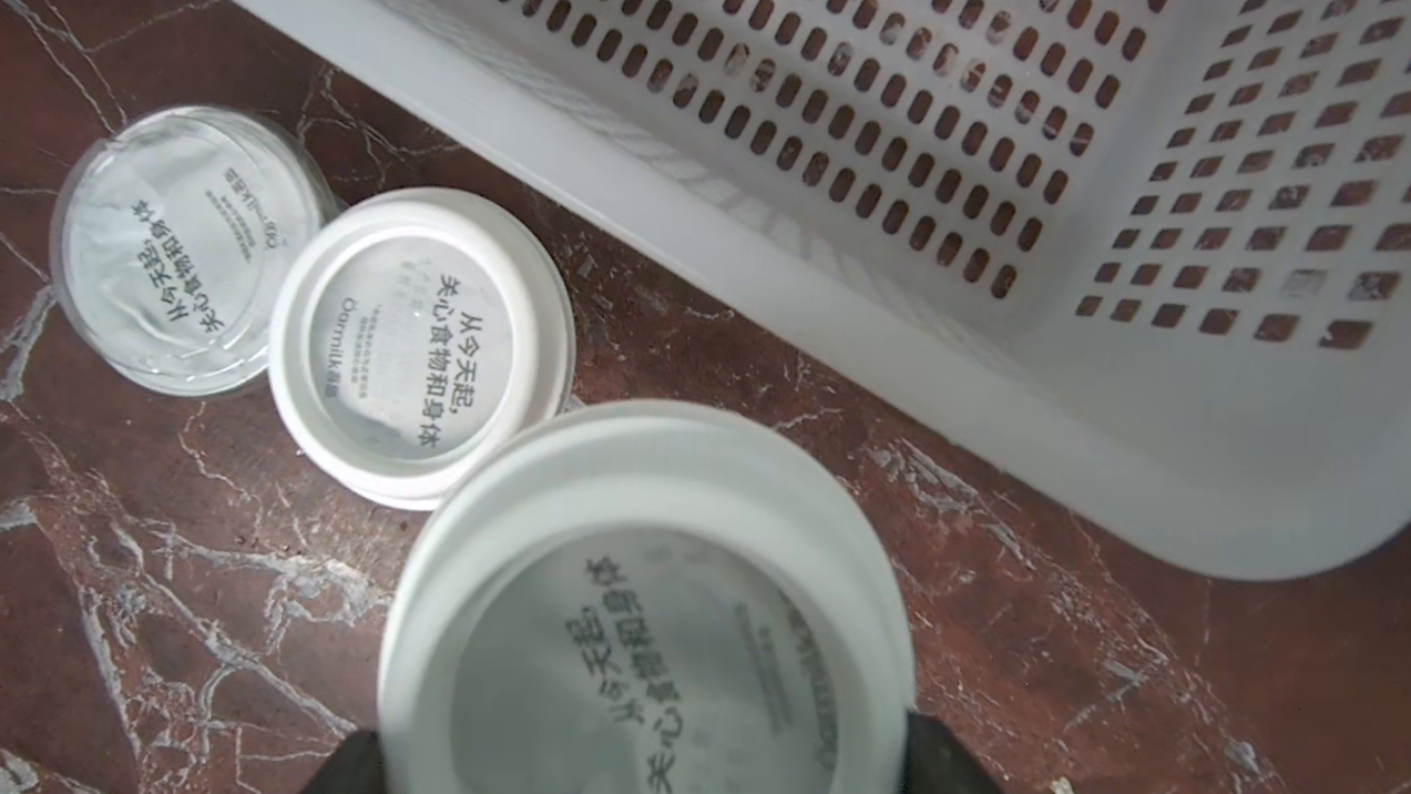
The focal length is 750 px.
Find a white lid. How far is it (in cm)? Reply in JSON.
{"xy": [421, 327], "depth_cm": 17.9}
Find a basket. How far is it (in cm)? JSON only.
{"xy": [1183, 193], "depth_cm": 20.4}
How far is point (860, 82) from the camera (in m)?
0.240
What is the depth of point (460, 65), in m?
0.145
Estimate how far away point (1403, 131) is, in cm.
15.7
